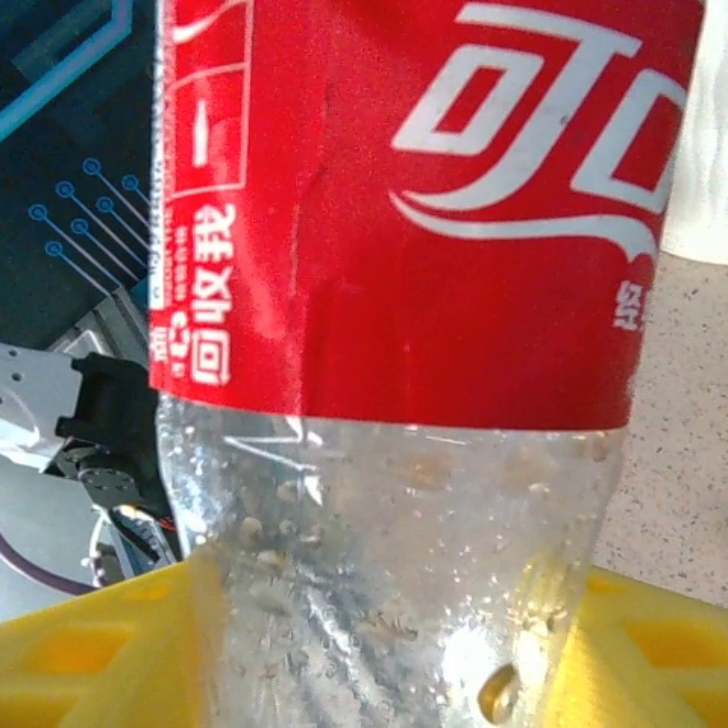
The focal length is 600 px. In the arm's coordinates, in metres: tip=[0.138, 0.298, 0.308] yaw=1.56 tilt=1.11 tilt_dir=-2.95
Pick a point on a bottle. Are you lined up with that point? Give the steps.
Bottle: at (392, 364)
Spot straight below the gripper: (370, 590)
Gap right in the picture ≈ 0.020 m
Gap up in the picture ≈ 0.010 m
Picture right, in the arm's axes = (cos(yaw), sin(yaw)) = (cos(1.56), sin(1.56)) = (0.011, 1.000)
Picture up, in the arm's axes = (-sin(yaw), cos(yaw)) = (-1.000, 0.011)
Move = gap right * picture right + gap up * picture up = 0.020 * (0.011, 1.000) + 0.010 * (-1.000, 0.011) = (-0.010, 0.020) m
New position = tip + move = (0.138, 0.298) + (-0.010, 0.020) = (0.128, 0.318) m
Distance to move = sqrt((-0.010)^2 + 0.020^2) = 0.022 m
Lined up (within 0.02 m)? 0.022 >= 0.02, so no
